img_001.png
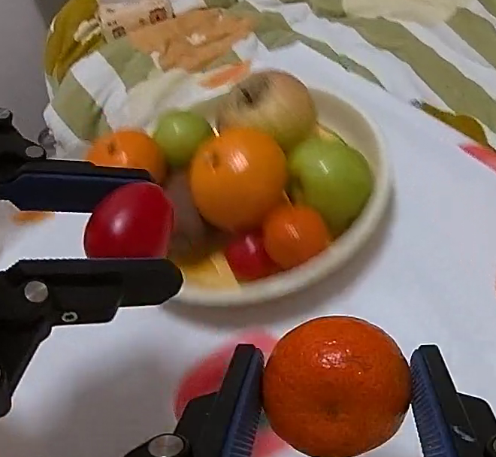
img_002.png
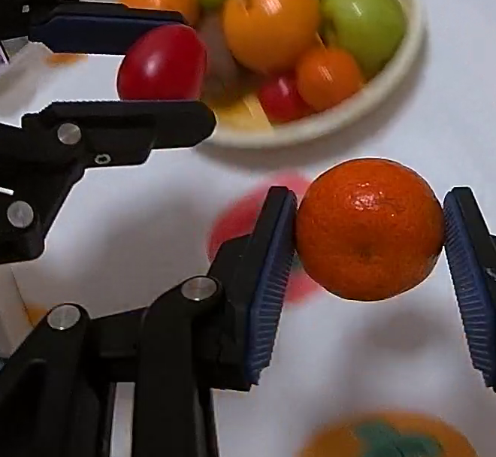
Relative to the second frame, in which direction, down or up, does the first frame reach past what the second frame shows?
up
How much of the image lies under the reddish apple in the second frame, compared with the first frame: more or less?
more
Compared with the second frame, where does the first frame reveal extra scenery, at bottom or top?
top
